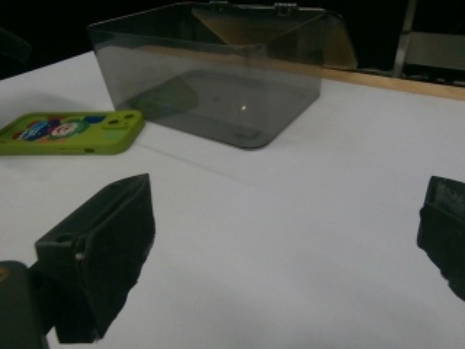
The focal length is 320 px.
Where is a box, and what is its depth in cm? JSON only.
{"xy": [212, 64], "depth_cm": 27.3}
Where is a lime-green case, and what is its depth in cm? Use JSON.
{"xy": [60, 133], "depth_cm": 33.8}
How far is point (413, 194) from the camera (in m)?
0.244
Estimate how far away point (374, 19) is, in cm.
169.9
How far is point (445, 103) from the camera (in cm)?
36.5
